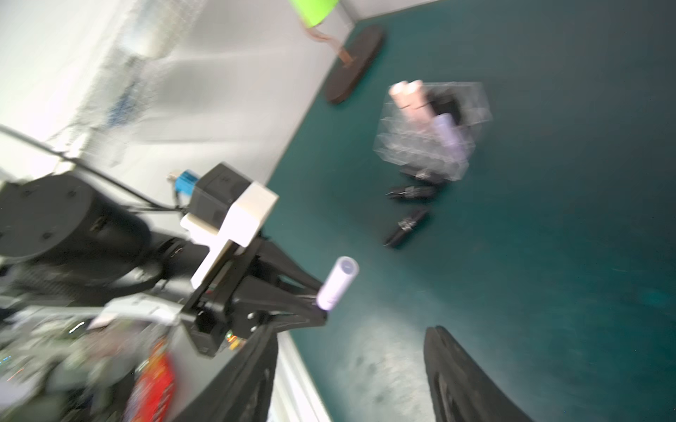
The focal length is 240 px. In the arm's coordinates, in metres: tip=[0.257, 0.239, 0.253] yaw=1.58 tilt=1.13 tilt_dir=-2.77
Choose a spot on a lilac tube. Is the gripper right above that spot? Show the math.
Lilac tube: pixel (343, 273)
Going straight down, the gripper lands at: (479, 355)
Offset right in the picture ≈ -0.047 m
Offset up in the picture ≈ 0.048 m
Picture right, in the arm's axes = (cos(yaw), sin(yaw)) = (cos(1.58), sin(1.58)) = (-0.009, 1.000)
Picture up, in the arm's axes = (-sin(yaw), cos(yaw)) = (-1.000, -0.009)
Move = offset right × picture right + offset up × picture up = -0.047 × (-0.009, 1.000) + 0.048 × (-1.000, -0.009) = (-0.048, -0.047) m
Goal = tip + move = (0.257, 0.239) + (-0.048, -0.047) = (0.209, 0.192) m
Length of the move = √((-0.048)² + (-0.047)²) = 0.067 m
Lined up (within 0.02 m)? 0.067 ≥ 0.02, so no
